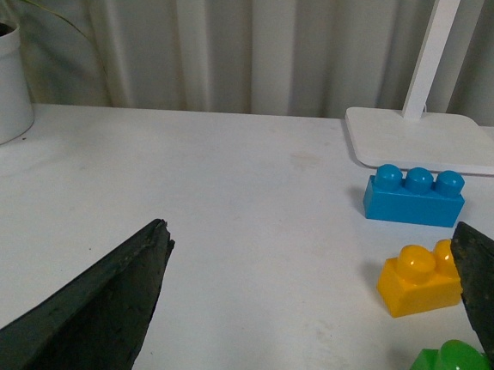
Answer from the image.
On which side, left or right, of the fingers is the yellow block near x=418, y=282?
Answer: Right
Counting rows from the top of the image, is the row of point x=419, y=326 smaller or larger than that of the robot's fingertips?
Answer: Larger
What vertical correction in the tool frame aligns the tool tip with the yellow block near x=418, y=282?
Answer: Down: 13.4 cm
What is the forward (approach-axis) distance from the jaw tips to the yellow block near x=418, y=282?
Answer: Approximately 10.0 cm
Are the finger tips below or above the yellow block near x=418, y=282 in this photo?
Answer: Above
